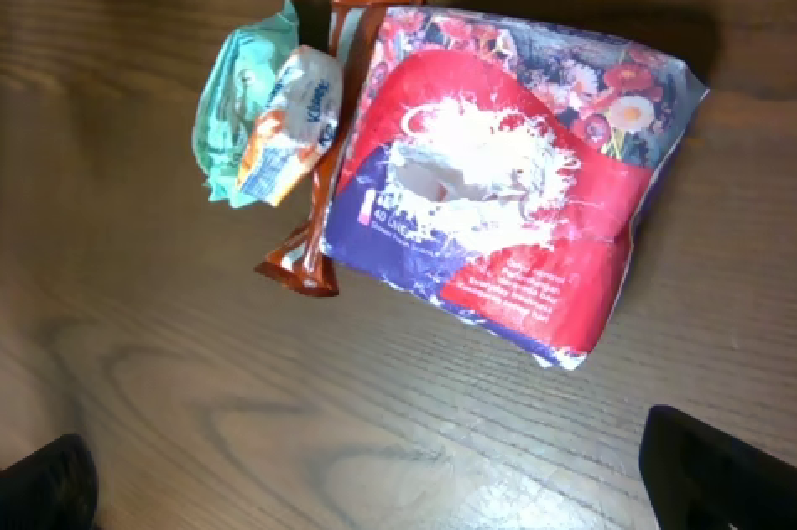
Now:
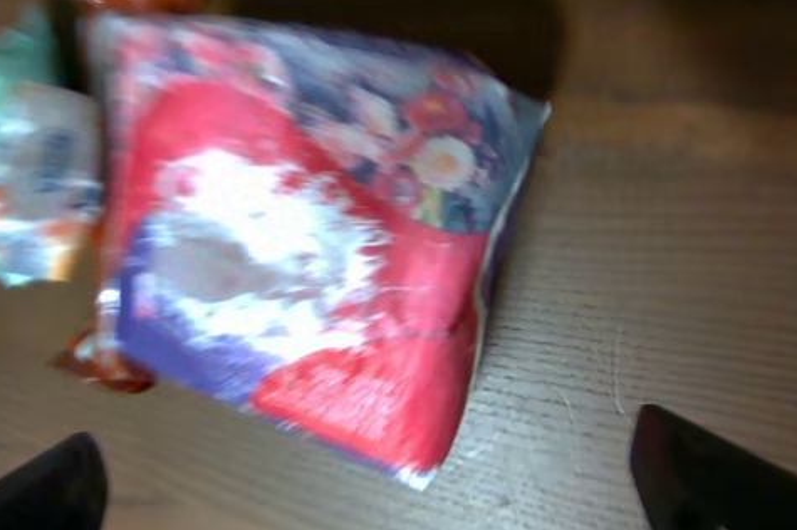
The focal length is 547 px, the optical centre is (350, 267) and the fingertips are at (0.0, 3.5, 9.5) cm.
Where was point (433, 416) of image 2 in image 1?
[591, 309]
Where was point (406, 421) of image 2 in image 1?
[569, 310]
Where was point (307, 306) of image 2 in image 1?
[515, 206]
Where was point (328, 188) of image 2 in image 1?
[539, 127]
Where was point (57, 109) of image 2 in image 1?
[324, 67]
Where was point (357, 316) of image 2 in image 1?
[548, 218]
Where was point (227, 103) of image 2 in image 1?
[465, 66]
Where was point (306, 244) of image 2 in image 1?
[519, 163]
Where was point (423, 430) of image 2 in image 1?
[581, 319]
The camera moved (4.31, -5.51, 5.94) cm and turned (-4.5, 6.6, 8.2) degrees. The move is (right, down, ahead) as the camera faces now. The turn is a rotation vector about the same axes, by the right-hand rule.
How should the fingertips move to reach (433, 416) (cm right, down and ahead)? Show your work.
In image 1: (591, 309)
Lens distortion: small
Without the rotation = (591, 309) rotated by (4.5, -6.6, -8.2) degrees = (519, 236)
Disparity in y = 236 - 416 = -180 px
Pixels from centre = 236 - 267 = -31 px
Depth = (focal length × move down - pixels from centre × move ahead) / disparity = (547 × (-5.51) - (-31) × 5.94) / (-180) = (-3013.97 - (-184.14)) / (-180) = -2829.83 / (-180) = 15.7 cm
Right of the camera = (x - centre x) × depth / focal length = (433 - 350) × 15.7 / 547 = 2.4 cm
Down from the camera = (y - centre y) × depth / focal length = (416 - 267) × 15.7 / 547 = 4.3 cm
Offset = (right, down, depth) - fingertips = (2.4, 4.3, 15.7) - (0.0, 3.5, 9.5) = (2.4, 0.8, 6.2) cm
If I closed now, would that point be between the fingertips? no
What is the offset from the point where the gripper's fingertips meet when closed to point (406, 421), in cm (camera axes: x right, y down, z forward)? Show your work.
In image 1: (569, 310)
Lens distortion: small
Without the rotation = (569, 310) rotated by (4.5, -6.6, -8.2) degrees = (500, 240)
Disparity in y = 240 - 421 = -181 px
Pixels from centre = 240 - 267 = -27 px
Depth = (focal length × move down - pixels from centre × move ahead) / disparity = (547 × (-5.51) - (-27) × 5.94) / (-181) = (-3013.97 - (-160.38)) / (-181) = -2853.59 / (-181) = 15.8 cm
Right of the camera = (x - centre x) × depth / focal length = (406 - 350) × 15.8 / 547 = 1.6 cm
Down from the camera = (y - centre y) × depth / focal length = (421 - 267) × 15.8 / 547 = 4.4 cm
Offset = (right, down, depth) - fingertips = (1.6, 4.4, 15.8) - (0.0, 3.5, 9.5) = (1.6, 0.9, 6.3) cm
If I closed now, would that point be between the fingertips? no
